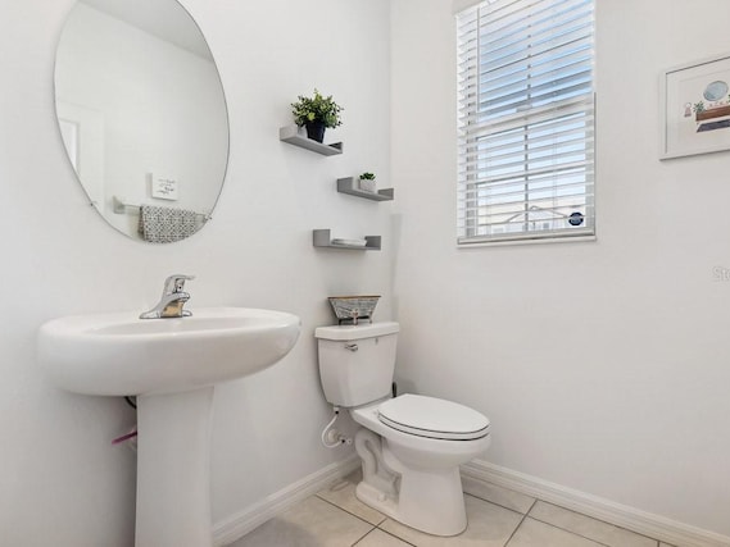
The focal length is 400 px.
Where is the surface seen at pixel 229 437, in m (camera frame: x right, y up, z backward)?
(-0.49, -0.60, -1.49)

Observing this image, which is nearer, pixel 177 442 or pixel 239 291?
pixel 177 442

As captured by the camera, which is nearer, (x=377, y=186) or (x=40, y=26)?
(x=40, y=26)

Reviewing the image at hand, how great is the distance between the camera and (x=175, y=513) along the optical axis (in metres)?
1.13

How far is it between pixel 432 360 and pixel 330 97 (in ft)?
4.38

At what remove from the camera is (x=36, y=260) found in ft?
3.56

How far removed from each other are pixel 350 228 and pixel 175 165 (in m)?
0.85

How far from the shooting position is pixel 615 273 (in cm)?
154

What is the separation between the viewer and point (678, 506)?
4.66 feet

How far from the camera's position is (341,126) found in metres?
1.94

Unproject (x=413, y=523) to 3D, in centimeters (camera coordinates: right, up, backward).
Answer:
(19, -96, -154)

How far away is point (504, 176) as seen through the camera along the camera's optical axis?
6.13 ft

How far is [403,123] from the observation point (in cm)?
220

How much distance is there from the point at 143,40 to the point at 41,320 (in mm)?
894

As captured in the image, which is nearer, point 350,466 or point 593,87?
point 593,87

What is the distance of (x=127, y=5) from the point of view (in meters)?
1.26

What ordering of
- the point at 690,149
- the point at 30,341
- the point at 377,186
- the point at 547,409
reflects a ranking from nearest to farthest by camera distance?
the point at 30,341, the point at 690,149, the point at 547,409, the point at 377,186

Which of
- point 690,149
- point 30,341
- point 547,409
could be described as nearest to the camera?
point 30,341

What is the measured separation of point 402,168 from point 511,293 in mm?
896

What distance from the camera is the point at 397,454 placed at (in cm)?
158

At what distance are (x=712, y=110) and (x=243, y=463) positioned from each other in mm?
2086

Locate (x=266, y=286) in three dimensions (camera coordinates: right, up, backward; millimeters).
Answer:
(-389, -51, -1613)

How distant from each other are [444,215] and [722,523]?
157 cm
